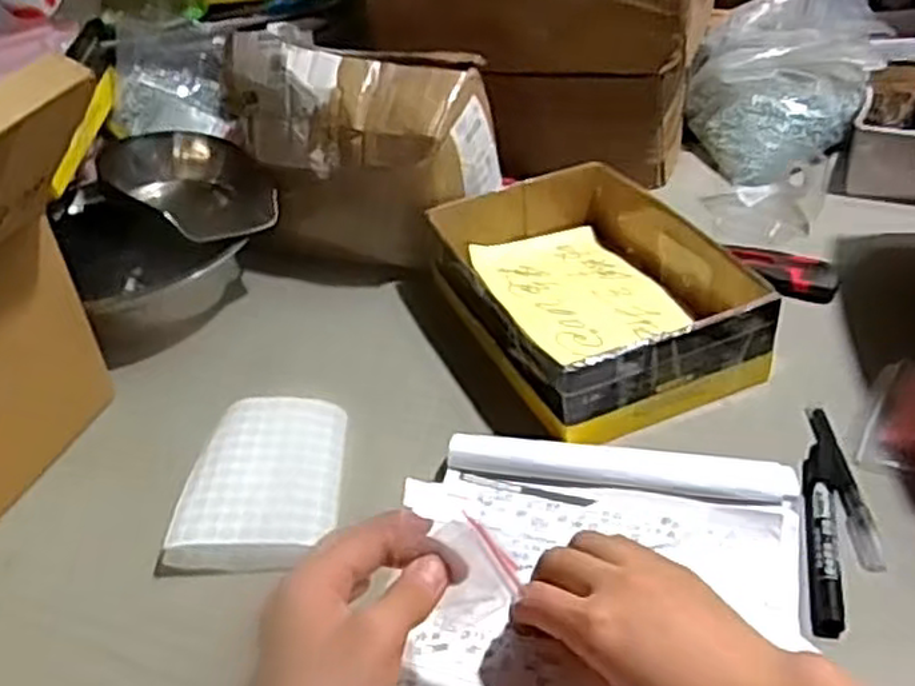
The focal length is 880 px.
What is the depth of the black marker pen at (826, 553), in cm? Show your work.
Edges: (814, 444), (828, 639)
True size across the view ≈ 11.6 cm
Apparent size = √((828 − 814)² + (639 − 444)²) = 196 px
Distance = focal length × true size ÷ apparent size = 880 × 11.6 ÷ 196 = 52.1 cm
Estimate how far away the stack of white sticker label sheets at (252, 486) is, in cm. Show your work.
Edges: (170, 516), (339, 515)
True size across the view ≈ 11.3 cm
Apparent size = √((339 − 170)² + (516 − 515)²) = 169 px
Distance = focal length × true size ÷ apparent size = 880 × 11.3 ÷ 169 = 58.8 cm
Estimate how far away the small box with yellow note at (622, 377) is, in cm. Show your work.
Edges: (507, 384), (770, 284)
True size across the view ≈ 21.9 cm
Apparent size = √((770 − 507)² + (384 − 284)²) = 281 px
Distance = focal length × true size ÷ apparent size = 880 × 21.9 ÷ 281 = 68.6 cm
